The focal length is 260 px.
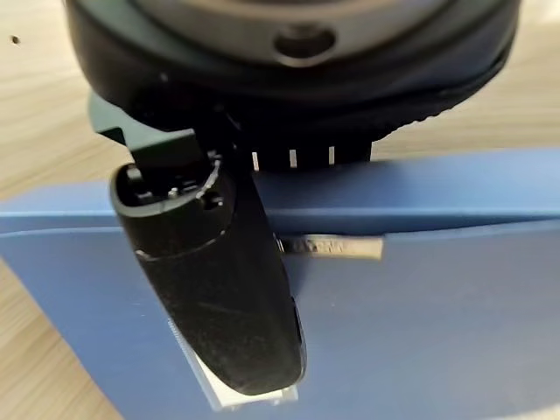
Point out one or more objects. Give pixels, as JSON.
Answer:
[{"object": "blue folder", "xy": [437, 288]}, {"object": "wooden shelf", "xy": [44, 113]}]

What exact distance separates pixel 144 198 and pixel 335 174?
6.6 cm

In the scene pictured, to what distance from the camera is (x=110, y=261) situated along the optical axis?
0.420 ft

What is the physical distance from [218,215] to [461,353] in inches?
5.12

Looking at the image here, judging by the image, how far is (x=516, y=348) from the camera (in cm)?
12.9

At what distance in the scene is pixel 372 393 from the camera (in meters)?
0.140

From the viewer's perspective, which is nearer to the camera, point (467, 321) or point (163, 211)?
point (163, 211)

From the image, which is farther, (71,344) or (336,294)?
(71,344)

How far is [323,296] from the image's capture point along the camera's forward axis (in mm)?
102

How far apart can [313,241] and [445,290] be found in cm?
6.3

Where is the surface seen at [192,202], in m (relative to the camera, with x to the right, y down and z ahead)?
(-0.020, -0.004, 0.062)

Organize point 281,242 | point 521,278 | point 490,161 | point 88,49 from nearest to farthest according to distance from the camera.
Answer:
point 88,49 → point 281,242 → point 521,278 → point 490,161

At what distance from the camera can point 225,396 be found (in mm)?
146

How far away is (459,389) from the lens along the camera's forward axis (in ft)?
0.463

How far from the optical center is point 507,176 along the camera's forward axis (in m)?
0.120

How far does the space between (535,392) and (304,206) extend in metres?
0.181

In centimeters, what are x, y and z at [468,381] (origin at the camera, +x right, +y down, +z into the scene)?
(9.9, 8.5, 13.8)

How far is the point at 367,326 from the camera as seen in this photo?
0.360 feet
